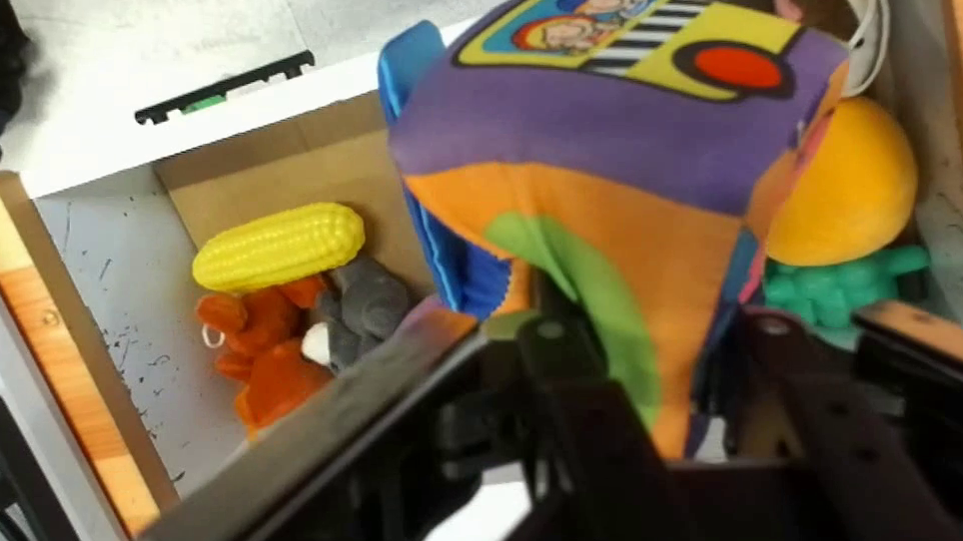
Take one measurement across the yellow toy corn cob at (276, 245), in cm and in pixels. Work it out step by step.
True span ≈ 3.2 cm
Edges: (267, 216), (287, 281)
Span in the image = √((287 − 267)² + (281 − 216)²) = 68 px
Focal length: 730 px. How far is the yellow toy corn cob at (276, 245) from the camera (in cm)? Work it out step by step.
Distance from the camera = focal length × true span / span in the image = 730 × 3.2 / 68 = 34.4 cm
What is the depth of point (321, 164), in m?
0.35
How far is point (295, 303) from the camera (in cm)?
35.6
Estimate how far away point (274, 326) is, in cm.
34.7
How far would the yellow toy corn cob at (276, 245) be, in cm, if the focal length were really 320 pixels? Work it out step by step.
Distance from the camera = focal length × true span / span in the image = 320 × 3.2 / 68 = 15.1 cm
